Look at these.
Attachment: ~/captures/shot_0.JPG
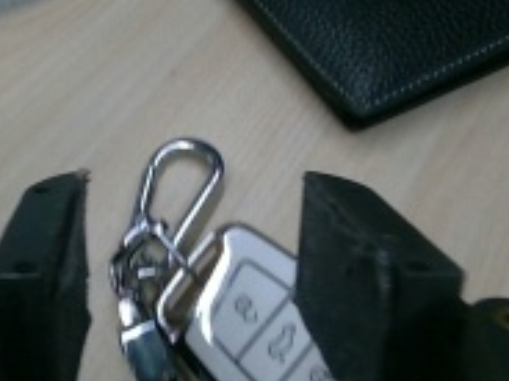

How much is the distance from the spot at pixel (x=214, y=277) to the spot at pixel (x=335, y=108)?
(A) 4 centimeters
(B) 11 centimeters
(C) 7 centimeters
(C)
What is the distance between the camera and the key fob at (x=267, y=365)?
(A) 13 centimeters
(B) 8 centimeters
(A)
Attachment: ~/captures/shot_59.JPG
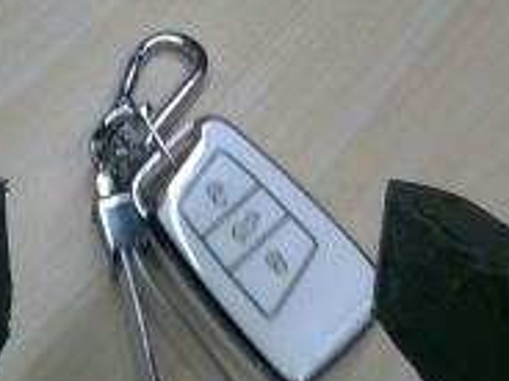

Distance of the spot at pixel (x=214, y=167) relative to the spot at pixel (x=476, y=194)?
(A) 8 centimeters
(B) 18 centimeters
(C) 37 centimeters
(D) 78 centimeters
(A)
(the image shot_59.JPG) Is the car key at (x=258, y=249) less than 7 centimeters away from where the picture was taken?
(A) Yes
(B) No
(B)
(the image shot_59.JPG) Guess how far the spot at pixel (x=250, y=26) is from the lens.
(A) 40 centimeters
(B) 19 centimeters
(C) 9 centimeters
(B)
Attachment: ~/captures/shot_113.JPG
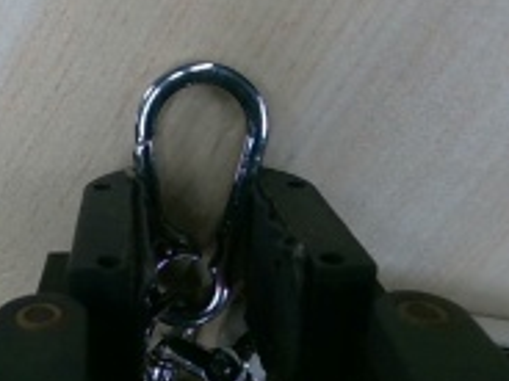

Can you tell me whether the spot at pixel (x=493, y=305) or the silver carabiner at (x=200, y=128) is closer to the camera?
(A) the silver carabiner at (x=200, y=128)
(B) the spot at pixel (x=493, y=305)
(A)
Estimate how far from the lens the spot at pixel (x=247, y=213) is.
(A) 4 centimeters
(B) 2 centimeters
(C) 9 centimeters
(C)
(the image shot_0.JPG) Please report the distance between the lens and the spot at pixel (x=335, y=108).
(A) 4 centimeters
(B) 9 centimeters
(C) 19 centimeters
(C)
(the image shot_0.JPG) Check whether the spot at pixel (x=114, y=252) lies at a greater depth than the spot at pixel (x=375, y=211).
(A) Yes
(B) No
(A)
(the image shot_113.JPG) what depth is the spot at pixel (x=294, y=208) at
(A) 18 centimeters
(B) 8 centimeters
(B)
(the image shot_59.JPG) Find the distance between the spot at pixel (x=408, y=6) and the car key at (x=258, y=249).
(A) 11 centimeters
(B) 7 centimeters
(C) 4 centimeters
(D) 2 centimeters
(A)
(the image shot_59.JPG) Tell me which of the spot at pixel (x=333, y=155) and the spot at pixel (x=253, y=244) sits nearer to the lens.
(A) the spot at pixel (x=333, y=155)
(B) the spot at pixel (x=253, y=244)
(B)
